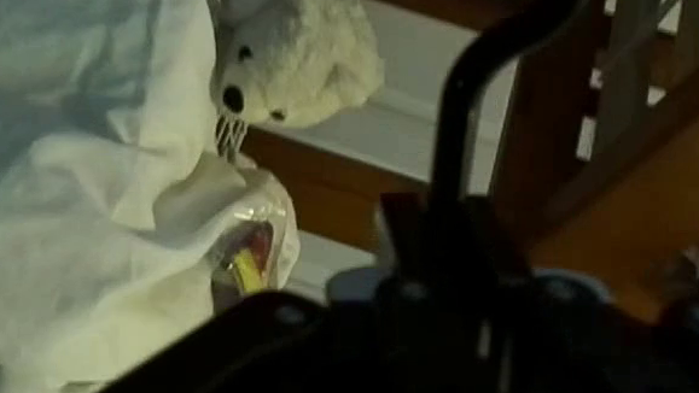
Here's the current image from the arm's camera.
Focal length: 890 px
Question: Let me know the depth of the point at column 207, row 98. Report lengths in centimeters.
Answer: 46.9 centimeters.

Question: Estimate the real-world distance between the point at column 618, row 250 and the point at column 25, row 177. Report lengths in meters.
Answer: 0.520 meters.

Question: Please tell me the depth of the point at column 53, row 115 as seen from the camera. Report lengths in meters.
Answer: 0.385 meters.

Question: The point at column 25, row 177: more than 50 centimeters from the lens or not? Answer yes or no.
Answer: No.

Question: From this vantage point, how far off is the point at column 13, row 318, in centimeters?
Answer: 35.9 centimeters.

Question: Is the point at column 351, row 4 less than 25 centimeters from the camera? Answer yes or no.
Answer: No.

